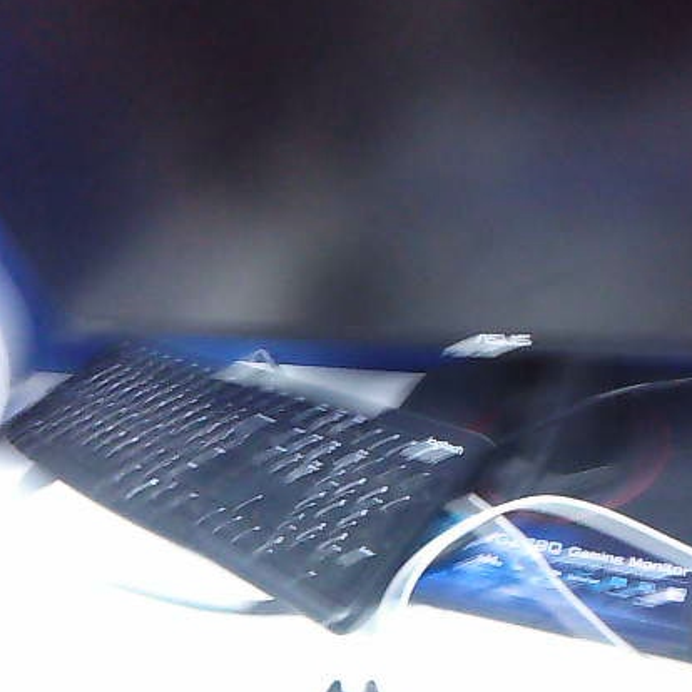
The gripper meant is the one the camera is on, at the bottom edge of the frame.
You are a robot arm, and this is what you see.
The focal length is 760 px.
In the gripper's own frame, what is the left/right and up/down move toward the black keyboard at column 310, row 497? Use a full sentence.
It's 0.069 m left and 0.227 m down in the gripper's frame.
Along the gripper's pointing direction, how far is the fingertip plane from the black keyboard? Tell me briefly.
About 0.310 m, forward only.
